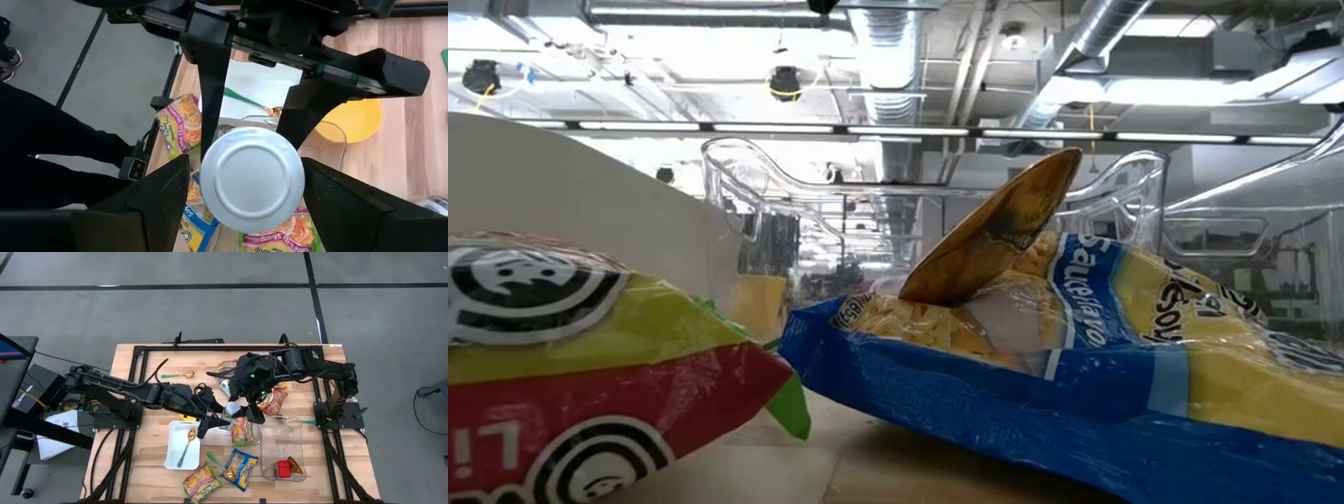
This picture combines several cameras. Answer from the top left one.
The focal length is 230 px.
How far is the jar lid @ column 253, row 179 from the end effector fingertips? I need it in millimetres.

Measured at the fingertips, my distance to the jar lid @ column 253, row 179 is 16 millimetres.

